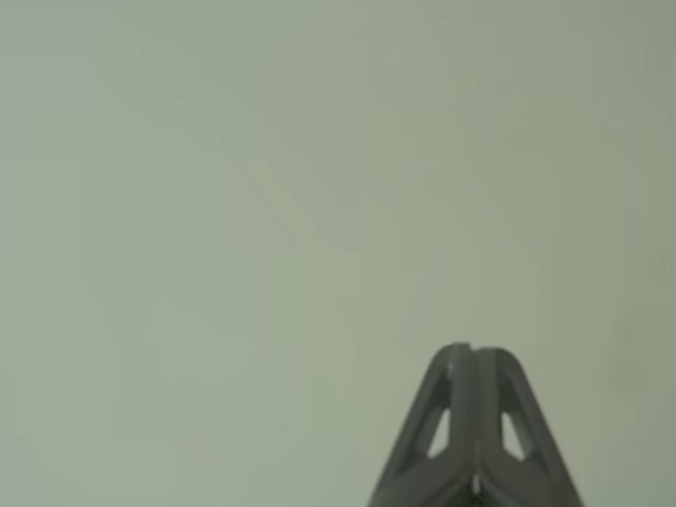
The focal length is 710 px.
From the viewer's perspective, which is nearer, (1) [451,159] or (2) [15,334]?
(1) [451,159]

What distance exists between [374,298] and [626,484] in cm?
43.4

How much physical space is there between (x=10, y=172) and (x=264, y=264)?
267 millimetres

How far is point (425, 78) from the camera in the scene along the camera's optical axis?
0.70 meters

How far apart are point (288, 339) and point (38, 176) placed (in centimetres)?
30.8

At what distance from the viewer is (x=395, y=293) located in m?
0.80

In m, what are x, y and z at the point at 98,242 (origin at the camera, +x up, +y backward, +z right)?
(0.009, -0.804, -0.250)

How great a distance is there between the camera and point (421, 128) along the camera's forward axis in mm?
722

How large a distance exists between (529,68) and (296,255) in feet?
1.03

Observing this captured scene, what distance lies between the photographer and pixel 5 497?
0.96 meters

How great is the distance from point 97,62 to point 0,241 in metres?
0.23

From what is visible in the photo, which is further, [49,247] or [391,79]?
[49,247]

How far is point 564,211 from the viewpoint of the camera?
74.0 cm

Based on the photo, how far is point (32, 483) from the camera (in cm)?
94.9

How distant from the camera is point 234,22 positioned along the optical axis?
701 millimetres

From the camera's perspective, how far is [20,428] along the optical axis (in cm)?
91.5

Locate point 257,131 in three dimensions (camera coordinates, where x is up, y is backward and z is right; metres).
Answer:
(0.120, -0.740, -0.077)

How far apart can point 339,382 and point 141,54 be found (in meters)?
0.41

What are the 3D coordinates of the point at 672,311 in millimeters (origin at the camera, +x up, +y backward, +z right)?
(-67, -774, 389)

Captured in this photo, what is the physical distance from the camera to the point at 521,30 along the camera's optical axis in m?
0.68
